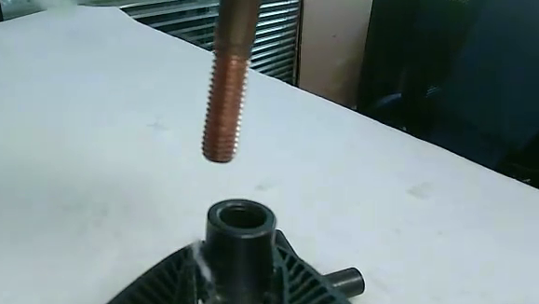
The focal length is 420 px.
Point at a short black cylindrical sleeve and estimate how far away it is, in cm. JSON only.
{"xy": [238, 251], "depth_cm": 11.2}
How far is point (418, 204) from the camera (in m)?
0.358
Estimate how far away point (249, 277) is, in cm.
11.6
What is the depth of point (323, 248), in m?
0.297
